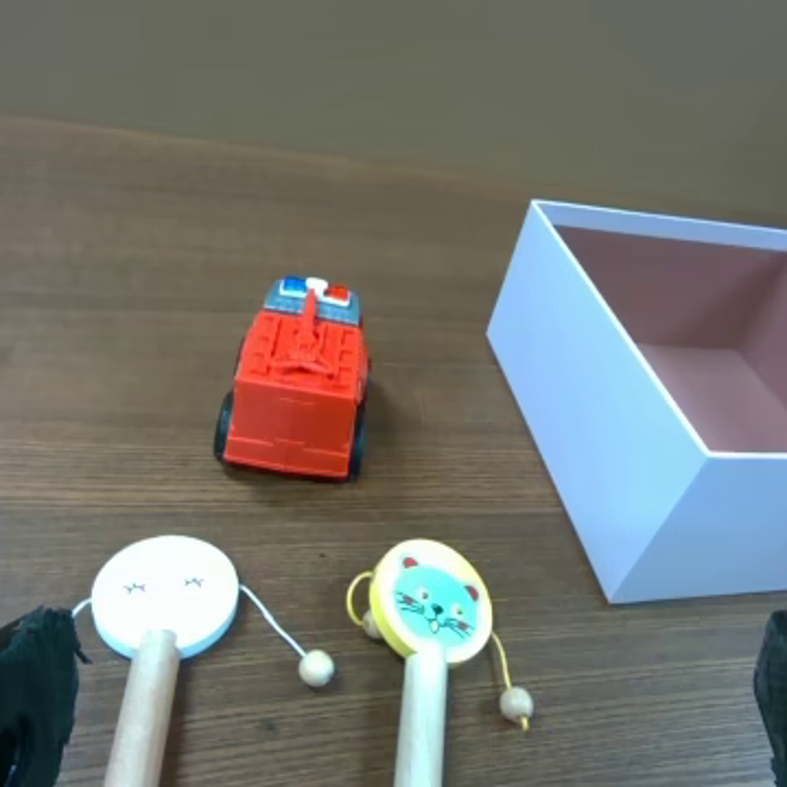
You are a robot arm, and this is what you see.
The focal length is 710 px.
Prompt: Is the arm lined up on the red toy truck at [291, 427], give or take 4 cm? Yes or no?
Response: no

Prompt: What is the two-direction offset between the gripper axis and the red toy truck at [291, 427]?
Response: 5.1 cm to the left; 6.3 cm down

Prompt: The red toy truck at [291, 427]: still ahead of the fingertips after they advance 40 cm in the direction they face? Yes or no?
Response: no

